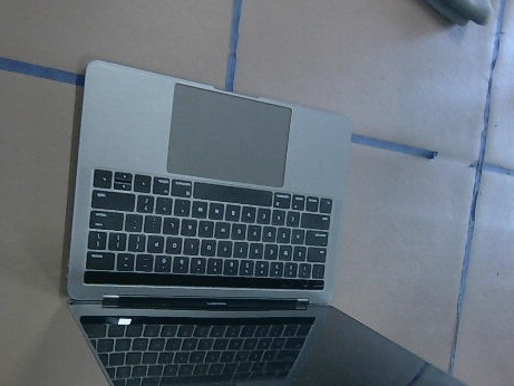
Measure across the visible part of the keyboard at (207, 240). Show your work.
True size ≈ 10.1 cm
Edges: (203, 285), (213, 184)
Size in pixels = √((213 - 203)² + (285 - 184)²) = 101 px
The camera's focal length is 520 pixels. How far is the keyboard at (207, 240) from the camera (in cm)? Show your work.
Distance = focal length · true size / size in pixels = 520 · 10.1 / 101 = 52.0 cm
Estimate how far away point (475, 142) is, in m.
0.690
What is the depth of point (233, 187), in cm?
52.5
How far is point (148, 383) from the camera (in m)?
0.343
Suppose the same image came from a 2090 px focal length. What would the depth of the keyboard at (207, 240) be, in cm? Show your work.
Distance = focal length · true size / size in pixels = 2090 · 10.1 / 101 = 209.0 cm
